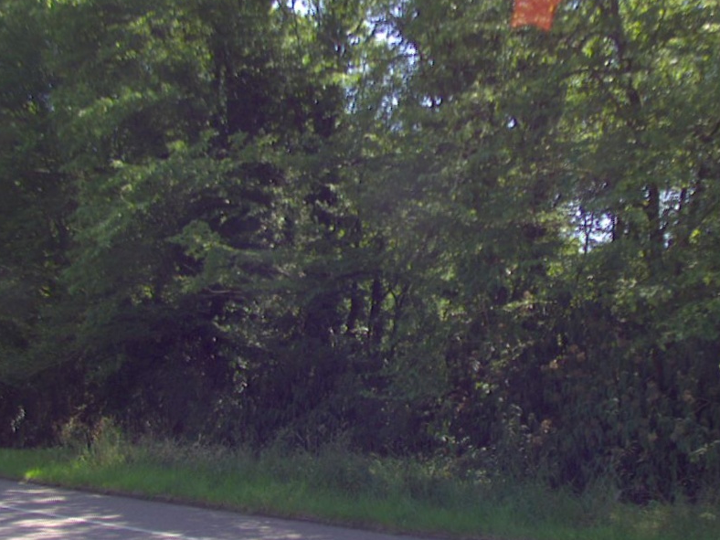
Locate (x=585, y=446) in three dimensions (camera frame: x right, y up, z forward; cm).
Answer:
(291, -222, 1172)

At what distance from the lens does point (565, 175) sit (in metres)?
12.2

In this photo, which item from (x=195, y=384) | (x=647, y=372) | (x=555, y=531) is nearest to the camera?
(x=555, y=531)

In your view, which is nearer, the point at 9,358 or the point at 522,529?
the point at 522,529

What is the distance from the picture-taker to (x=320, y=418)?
57.8ft

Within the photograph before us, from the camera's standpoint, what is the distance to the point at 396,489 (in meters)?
12.4

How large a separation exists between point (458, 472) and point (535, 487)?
2937 mm

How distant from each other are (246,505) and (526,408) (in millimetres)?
4767

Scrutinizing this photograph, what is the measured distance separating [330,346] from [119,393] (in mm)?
6700

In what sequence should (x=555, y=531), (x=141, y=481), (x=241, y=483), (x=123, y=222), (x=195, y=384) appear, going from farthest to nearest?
(x=195, y=384), (x=123, y=222), (x=141, y=481), (x=241, y=483), (x=555, y=531)

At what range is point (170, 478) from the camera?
1449 cm

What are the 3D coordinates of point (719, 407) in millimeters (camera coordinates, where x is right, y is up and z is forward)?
(4387, -1642, 11133)

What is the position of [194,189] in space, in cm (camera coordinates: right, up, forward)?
(-313, 145, 1736)

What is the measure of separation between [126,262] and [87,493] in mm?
4864

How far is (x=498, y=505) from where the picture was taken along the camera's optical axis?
423 inches

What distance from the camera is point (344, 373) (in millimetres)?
18200

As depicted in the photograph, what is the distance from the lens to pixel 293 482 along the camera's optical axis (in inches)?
512

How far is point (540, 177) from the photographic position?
12.8 meters

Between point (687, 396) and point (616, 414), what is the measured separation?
49.3 inches

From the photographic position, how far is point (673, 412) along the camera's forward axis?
11.2 metres

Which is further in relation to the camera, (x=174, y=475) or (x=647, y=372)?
(x=174, y=475)

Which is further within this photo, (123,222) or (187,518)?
(123,222)

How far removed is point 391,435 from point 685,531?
8933mm
